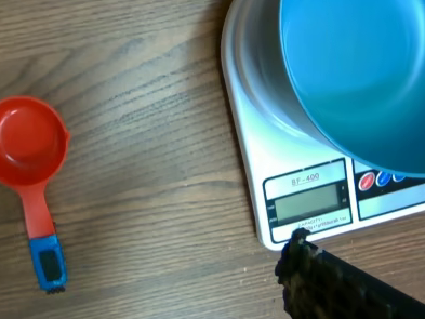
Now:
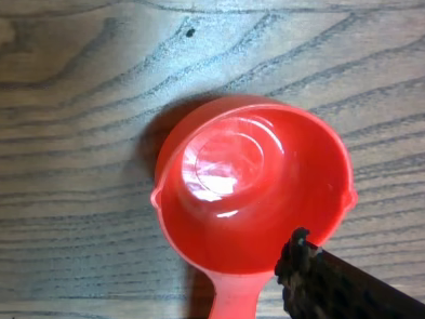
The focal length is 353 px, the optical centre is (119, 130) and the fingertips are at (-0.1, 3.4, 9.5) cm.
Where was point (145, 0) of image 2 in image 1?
out of view
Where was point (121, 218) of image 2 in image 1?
out of view
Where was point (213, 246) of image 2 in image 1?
[19, 176]
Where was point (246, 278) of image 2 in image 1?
[34, 186]
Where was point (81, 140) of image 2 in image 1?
out of view
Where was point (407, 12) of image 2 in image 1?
[99, 45]
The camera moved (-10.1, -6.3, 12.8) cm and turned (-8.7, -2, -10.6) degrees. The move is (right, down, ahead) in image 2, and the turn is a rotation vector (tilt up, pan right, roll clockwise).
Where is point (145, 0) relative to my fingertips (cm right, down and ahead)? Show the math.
Same point in image 1: out of view, so can't triangulate
Depth by eye ≈ 13.3 cm
Right of the camera = (x - centre x) × depth / focal length = (145 - 119) × 13.3 / 353 = 1.0 cm
Down from the camera = (y - centre y) × depth / focal length = (0 - 130) × 13.3 / 353 = -4.9 cm
From the fingertips = (right, down, depth) - fingertips = (1.0, -4.9, 13.3) - (-0.1, 3.4, 9.5) = (1.1, -8.3, 3.8) cm
If I closed now, would that point be between the fingertips? no
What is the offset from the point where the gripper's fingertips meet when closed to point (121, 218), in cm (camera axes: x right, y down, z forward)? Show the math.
Same point in image 1: out of view, so can't triangulate
Depth by eye ≈ 14.9 cm
Right of the camera = (x - centre x) × depth / focal length = (121 - 119) × 14.9 / 353 = 0.1 cm
Down from the camera = (y - centre y) × depth / focal length = (218 - 130) × 14.9 / 353 = 3.7 cm
From the fingertips = (right, down, depth) - fingertips = (0.1, 3.7, 14.9) - (-0.1, 3.4, 9.5) = (0.2, 0.3, 5.4) cm
If I closed now, would that point be between the fingertips? no
